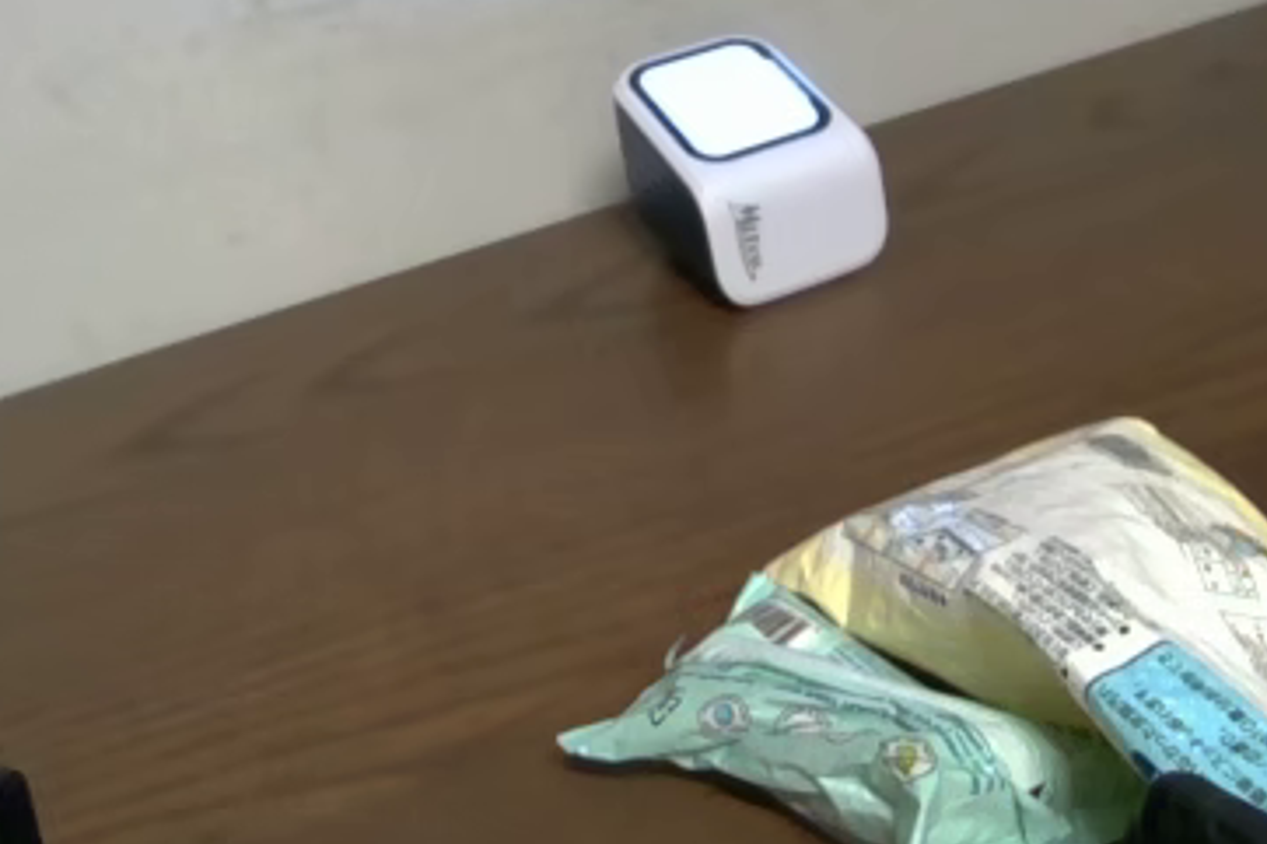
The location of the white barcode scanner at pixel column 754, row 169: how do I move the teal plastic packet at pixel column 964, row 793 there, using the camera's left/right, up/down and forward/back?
Left 0.7 centimetres, up 18.7 centimetres, forward 23.5 centimetres
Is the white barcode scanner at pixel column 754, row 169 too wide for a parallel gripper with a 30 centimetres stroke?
No
